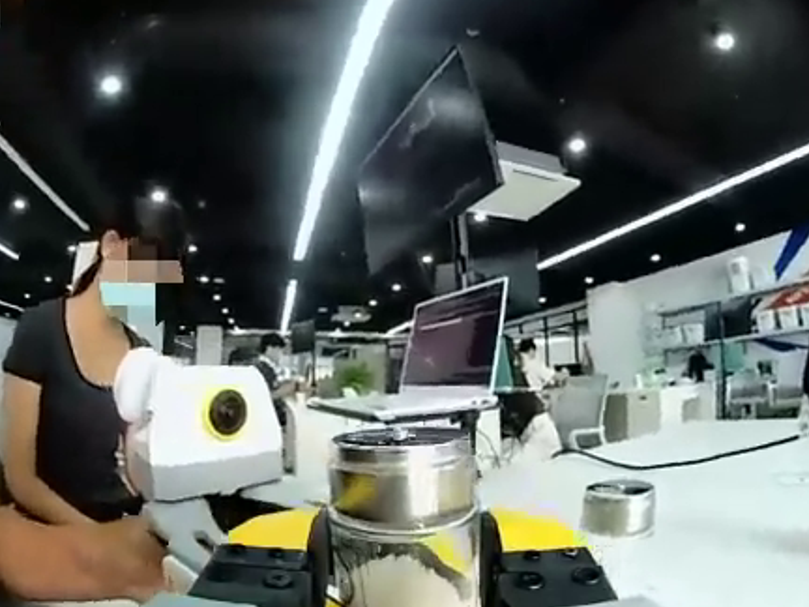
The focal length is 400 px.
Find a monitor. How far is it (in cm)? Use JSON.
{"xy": [455, 330], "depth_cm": 86.7}
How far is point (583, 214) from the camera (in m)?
4.297
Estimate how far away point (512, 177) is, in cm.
291.6
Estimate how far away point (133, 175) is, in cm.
327.5
